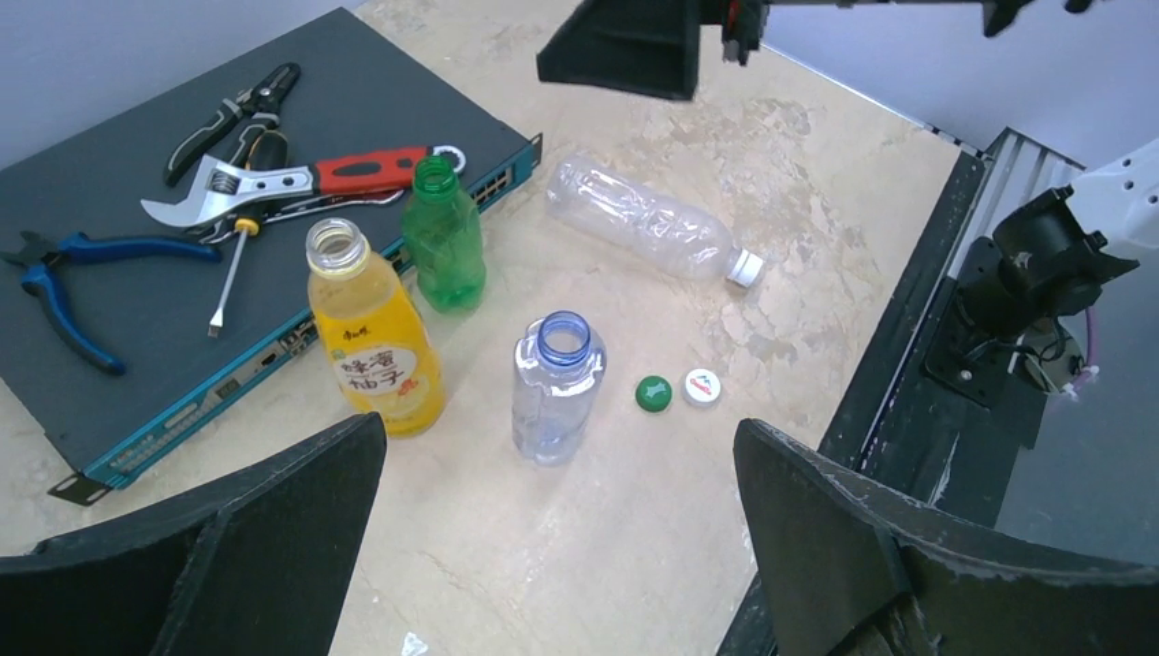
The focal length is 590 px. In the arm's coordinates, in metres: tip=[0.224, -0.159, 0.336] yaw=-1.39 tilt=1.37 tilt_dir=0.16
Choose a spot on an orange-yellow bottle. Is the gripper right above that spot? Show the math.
Orange-yellow bottle: at (376, 342)
Going straight down, the gripper lands at: (542, 591)
Gap right in the image ≈ -0.106 m
Gap up in the image ≈ 0.119 m
Image right, in the arm's axes = (cos(yaw), sin(yaw)) = (cos(-1.39), sin(-1.39)) = (0.180, -0.984)
Image up, in the arm's axes = (-sin(yaw), cos(yaw)) = (0.984, 0.180)
Move = gap right × image right + gap up × image up = -0.106 × (0.180, -0.984) + 0.119 × (0.984, 0.180) = (0.098, 0.126) m
Goal = tip + move = (0.224, -0.159) + (0.098, 0.126) = (0.322, -0.033) m
Length of the move = √(0.098² + 0.126²) = 0.160 m
Lined up (within 0.02 m)? 0.160 ≥ 0.02, so no
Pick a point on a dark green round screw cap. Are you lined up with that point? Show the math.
Dark green round screw cap: at (653, 390)
Going straight down, the gripper lands at: (542, 591)
Gap right in the image ≈ 0.088 m
Gap up in the image ≈ 0.157 m
Image right, in the arm's axes = (cos(yaw), sin(yaw)) = (cos(-1.39), sin(-1.39)) = (0.180, -0.984)
Image up, in the arm's axes = (-sin(yaw), cos(yaw)) = (0.984, 0.180)
Move = gap right × image right + gap up × image up = 0.088 × (0.180, -0.984) + 0.157 × (0.984, 0.180) = (0.170, -0.058) m
Goal = tip + move = (0.224, -0.159) + (0.170, -0.058) = (0.394, -0.217) m
Length of the move = √(0.170² + (-0.058)²) = 0.180 m
Lined up (within 0.02 m)? 0.180 ≥ 0.02, so no
